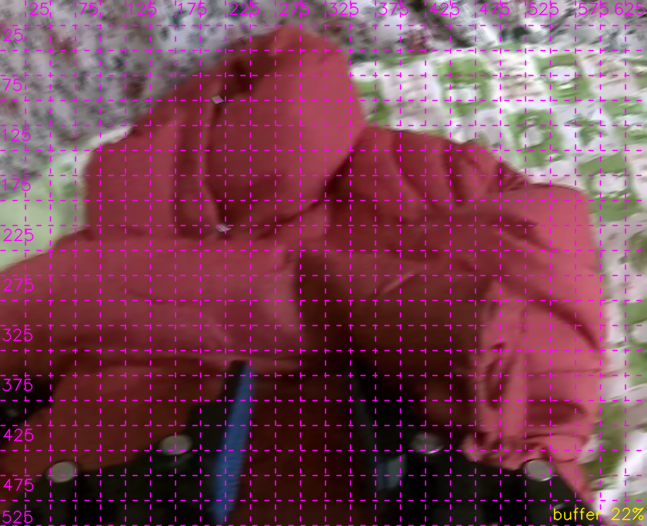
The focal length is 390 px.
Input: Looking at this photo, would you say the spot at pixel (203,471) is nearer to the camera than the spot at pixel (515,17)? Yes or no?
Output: yes
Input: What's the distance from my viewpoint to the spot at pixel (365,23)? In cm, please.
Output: 25 centimetres
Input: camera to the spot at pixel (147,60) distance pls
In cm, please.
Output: 29 centimetres
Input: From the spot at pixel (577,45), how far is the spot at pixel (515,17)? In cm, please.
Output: 5 centimetres
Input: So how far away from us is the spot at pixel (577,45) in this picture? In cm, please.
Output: 21 centimetres
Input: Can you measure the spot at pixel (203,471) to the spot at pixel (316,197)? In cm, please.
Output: 18 centimetres
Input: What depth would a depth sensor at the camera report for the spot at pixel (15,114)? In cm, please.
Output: 34 centimetres
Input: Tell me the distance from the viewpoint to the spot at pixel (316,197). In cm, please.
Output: 22 centimetres
